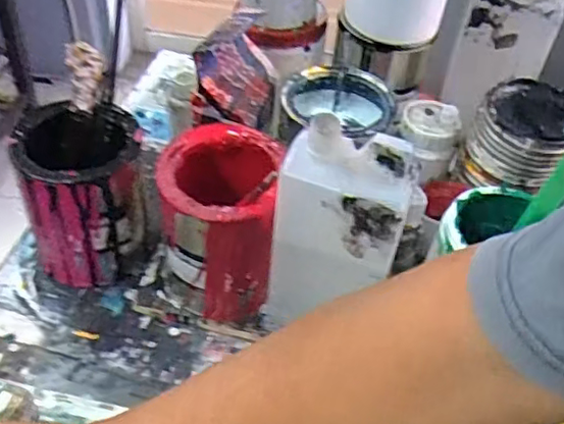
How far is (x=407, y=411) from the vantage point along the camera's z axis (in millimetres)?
284

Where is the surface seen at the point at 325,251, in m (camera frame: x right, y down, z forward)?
(0.034, 0.030, 0.485)

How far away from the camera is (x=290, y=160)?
444mm

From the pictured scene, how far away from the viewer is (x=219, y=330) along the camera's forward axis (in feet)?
1.920

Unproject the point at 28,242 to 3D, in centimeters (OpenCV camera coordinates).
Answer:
(-25.6, 3.0, 64.6)

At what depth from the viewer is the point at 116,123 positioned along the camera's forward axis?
57.2cm

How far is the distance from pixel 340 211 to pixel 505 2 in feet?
1.170

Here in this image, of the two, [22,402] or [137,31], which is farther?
[137,31]

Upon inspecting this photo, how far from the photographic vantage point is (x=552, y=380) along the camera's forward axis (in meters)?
0.255

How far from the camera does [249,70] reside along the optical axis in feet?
2.015

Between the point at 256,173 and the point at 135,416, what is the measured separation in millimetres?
274

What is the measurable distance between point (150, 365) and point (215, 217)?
0.554 feet

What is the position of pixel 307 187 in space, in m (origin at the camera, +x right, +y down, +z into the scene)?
(0.018, -0.018, 0.445)

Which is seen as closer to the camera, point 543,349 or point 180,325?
point 543,349

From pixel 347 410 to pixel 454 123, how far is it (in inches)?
17.06

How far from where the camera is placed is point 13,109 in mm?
2087

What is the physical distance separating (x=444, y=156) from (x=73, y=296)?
0.393 m

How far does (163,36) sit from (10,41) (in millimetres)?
550

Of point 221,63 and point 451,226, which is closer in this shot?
point 451,226

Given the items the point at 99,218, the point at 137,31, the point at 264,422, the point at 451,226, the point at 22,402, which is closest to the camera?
the point at 264,422

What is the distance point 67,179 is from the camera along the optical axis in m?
0.513

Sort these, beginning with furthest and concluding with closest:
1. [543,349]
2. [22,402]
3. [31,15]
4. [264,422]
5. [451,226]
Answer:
[31,15], [451,226], [22,402], [264,422], [543,349]

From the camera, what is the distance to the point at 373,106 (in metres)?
0.623
